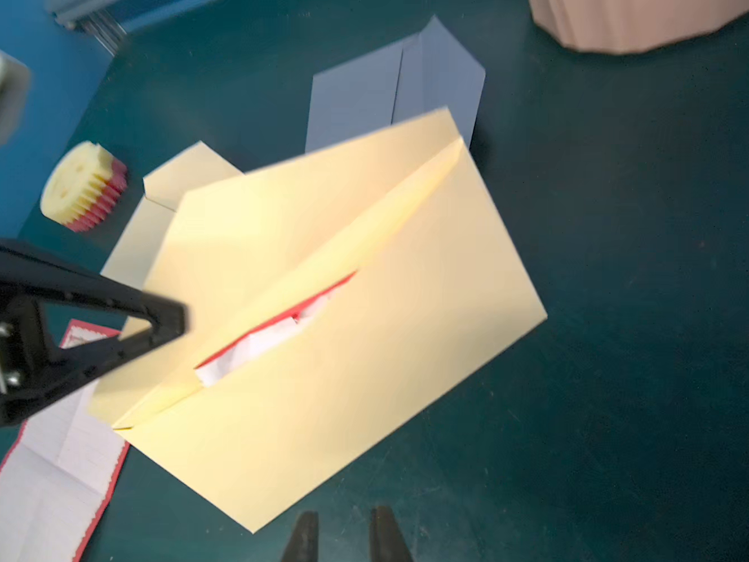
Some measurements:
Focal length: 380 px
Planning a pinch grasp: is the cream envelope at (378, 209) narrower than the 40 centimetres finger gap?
Yep
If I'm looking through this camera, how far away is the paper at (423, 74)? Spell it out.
Thirty-one centimetres
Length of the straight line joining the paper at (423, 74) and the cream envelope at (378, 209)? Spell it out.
Twenty centimetres
